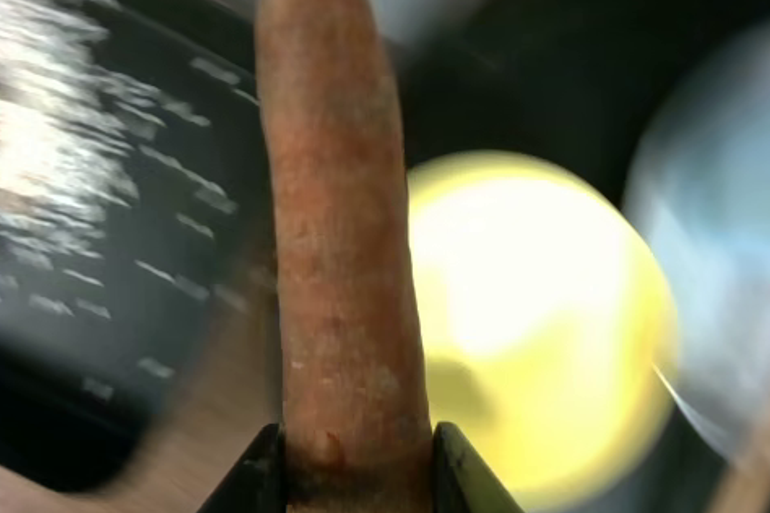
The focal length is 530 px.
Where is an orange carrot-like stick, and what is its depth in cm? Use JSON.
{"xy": [356, 421], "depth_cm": 8.1}
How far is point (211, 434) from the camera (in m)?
0.237
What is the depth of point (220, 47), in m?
0.222
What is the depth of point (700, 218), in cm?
23.2
